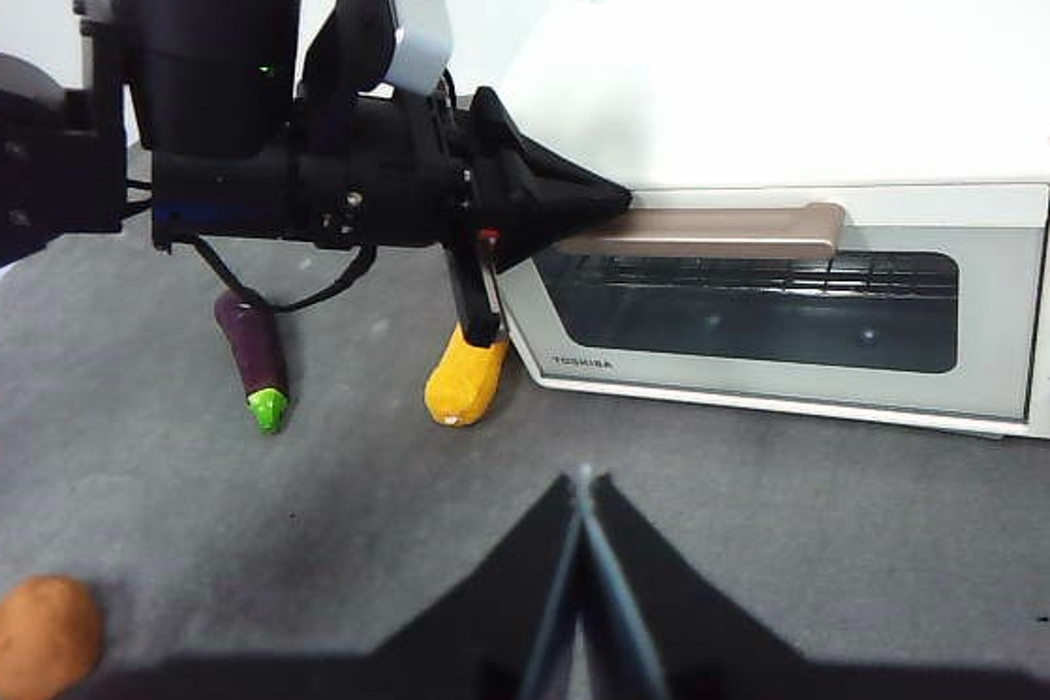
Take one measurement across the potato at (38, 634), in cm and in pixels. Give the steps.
True size ~ 7.2 cm
Endpoints: (9, 593), (73, 685)
Size in pixels = sqrt((73 - 9)**2 + (685 - 593)**2) = 112 px
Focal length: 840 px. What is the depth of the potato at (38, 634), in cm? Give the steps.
Depth = focal length * true size / size in pixels = 840 * 7.2 / 112 = 54.0 cm
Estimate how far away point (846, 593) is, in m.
0.446
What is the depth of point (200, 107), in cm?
30.4
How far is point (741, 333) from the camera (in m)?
0.466
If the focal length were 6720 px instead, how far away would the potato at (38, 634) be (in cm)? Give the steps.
Depth = focal length * true size / size in pixels = 6720 * 7.2 / 112 = 432.0 cm
